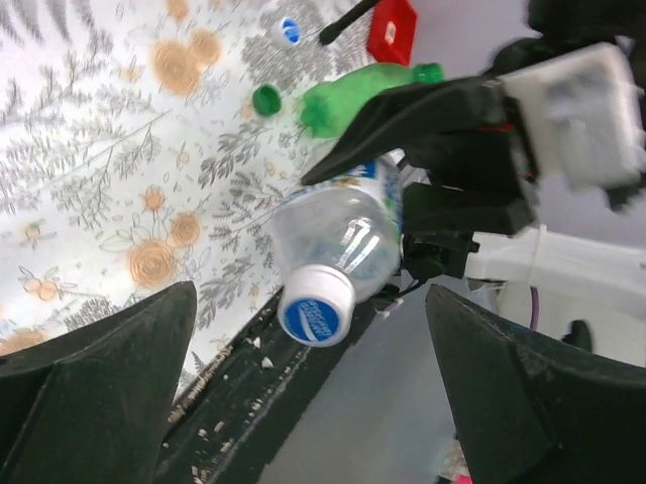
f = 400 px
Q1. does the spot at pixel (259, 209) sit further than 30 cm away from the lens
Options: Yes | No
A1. Yes

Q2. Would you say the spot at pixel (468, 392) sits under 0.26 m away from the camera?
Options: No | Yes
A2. Yes

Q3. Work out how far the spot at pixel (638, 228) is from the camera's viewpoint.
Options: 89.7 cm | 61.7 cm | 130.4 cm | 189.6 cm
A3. 61.7 cm

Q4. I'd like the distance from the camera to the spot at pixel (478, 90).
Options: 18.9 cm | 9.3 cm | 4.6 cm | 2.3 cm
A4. 18.9 cm

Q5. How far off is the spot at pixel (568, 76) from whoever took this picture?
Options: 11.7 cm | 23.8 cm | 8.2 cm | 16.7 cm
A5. 16.7 cm

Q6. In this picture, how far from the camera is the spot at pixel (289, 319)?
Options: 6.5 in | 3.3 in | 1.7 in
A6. 6.5 in

